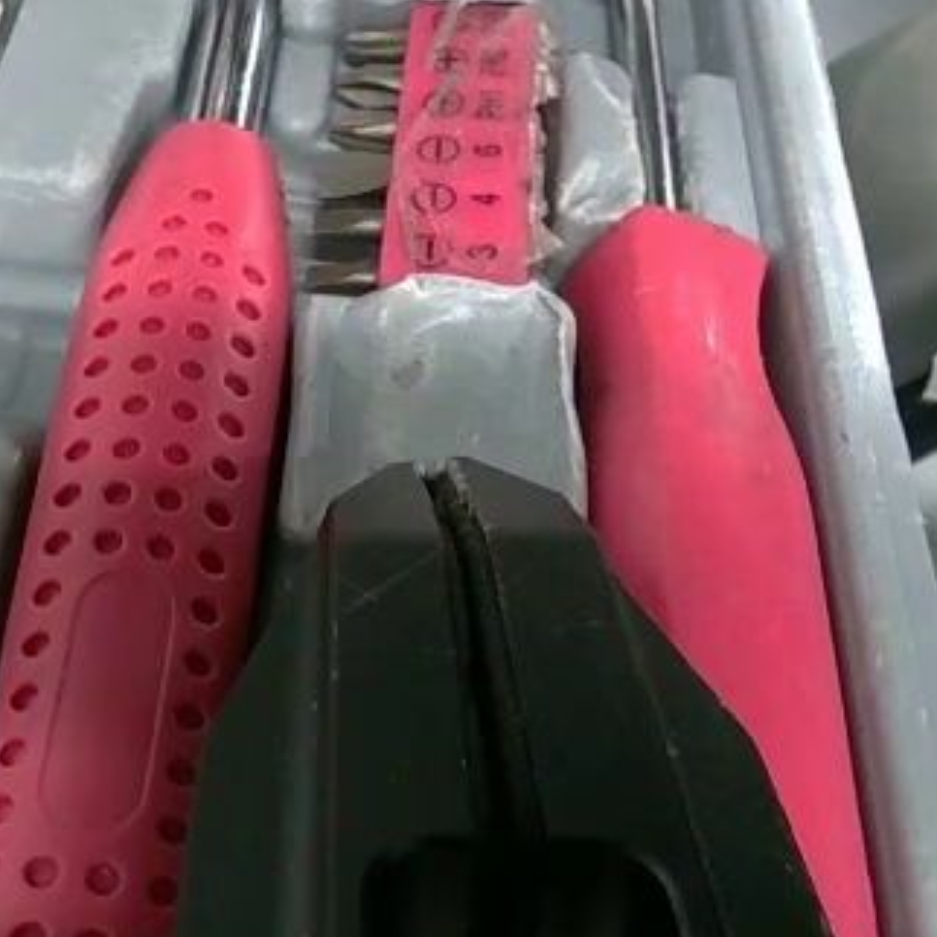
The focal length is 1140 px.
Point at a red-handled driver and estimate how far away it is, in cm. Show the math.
Pixel: (702, 513)
Endpoints: (592, 472), (786, 435)
Apparent size = sqrt((786 - 592)^2 + (472 - 435)^2) = 197 px
Actual size: about 1.9 cm
Distance = focal length * actual size / apparent size = 1140 * 1.9 / 197 = 11.0 cm
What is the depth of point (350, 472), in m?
0.11
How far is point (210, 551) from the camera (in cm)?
9.9
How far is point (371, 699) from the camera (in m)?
0.06
